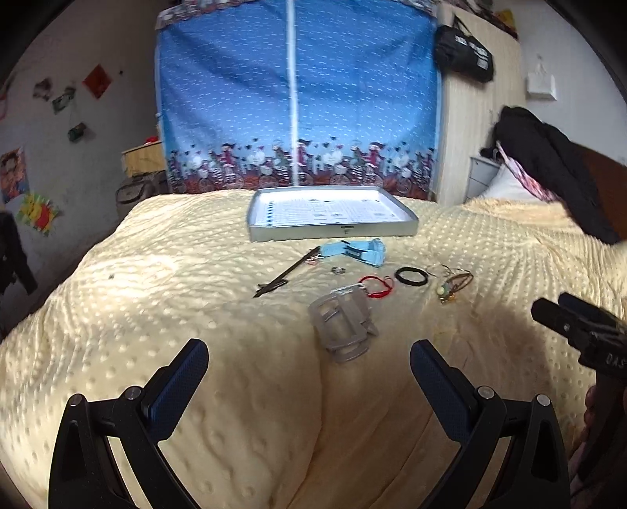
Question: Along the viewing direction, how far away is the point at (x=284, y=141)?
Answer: Roughly 104.5 cm.

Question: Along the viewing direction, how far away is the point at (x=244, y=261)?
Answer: Roughly 36.3 cm.

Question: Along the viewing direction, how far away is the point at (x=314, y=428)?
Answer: Roughly 15.6 cm.

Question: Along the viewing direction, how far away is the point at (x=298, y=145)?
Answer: Roughly 105.6 cm.

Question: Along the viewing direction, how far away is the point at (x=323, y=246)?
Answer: Roughly 39.5 cm.

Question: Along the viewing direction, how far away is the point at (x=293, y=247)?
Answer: Roughly 42.3 cm.

